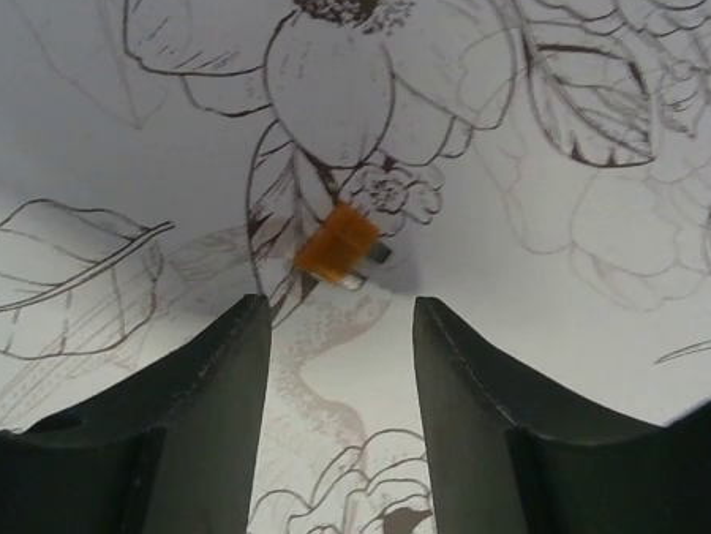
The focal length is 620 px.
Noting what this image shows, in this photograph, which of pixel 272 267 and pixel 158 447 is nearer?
pixel 158 447

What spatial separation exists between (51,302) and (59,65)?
0.179 ft

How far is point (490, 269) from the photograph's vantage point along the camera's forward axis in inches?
6.36

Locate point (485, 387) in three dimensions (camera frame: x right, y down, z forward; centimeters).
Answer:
(1.8, 1.7, 8.8)

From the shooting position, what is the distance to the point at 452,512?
9.7 centimetres

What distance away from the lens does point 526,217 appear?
15.7cm

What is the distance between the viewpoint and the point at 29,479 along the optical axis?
47 mm

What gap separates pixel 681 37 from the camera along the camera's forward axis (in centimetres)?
14.5

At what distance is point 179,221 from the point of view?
0.14m

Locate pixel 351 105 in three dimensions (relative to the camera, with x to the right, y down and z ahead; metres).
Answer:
(-0.001, -0.036, 0.137)

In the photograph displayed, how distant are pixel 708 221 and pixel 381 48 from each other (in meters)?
0.10

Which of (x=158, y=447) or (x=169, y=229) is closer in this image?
(x=158, y=447)

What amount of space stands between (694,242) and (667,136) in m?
0.03

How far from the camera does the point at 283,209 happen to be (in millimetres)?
145

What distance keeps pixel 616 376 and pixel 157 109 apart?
0.15 meters

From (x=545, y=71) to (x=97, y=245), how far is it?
0.11 metres

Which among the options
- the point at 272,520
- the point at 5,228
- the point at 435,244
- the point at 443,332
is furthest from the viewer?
the point at 272,520

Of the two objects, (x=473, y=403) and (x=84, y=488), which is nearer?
(x=84, y=488)

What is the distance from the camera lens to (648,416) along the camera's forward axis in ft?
0.64

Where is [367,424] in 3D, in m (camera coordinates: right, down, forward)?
(0.003, 0.043, 0.175)

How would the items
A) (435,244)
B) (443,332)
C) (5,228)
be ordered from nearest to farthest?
(443,332) < (5,228) < (435,244)

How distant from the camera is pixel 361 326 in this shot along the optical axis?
161 mm

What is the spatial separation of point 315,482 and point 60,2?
13.8cm
